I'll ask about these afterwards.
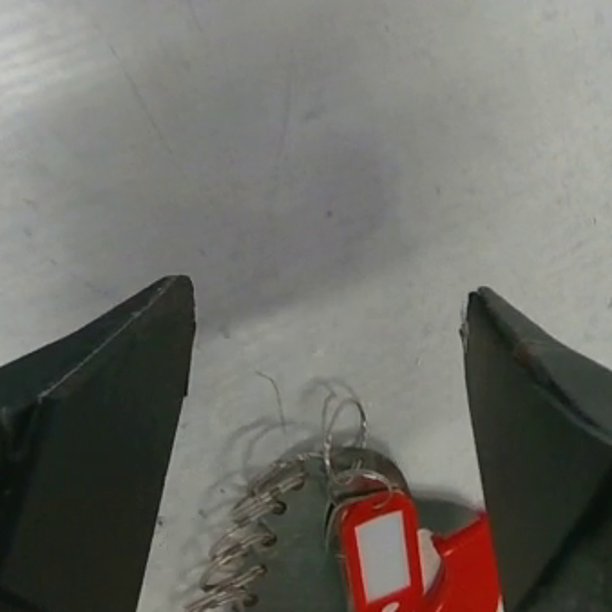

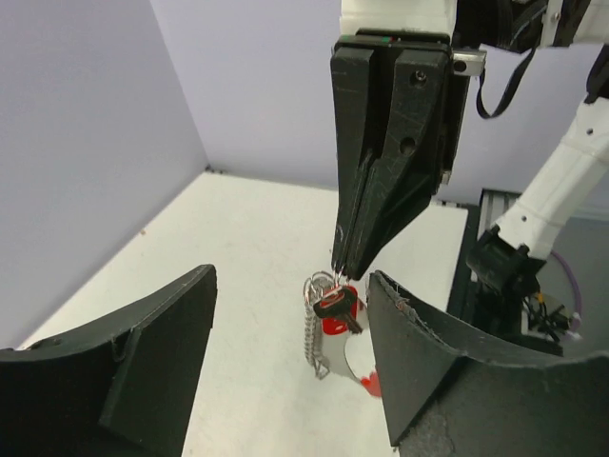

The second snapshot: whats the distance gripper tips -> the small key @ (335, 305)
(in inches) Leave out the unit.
2.6
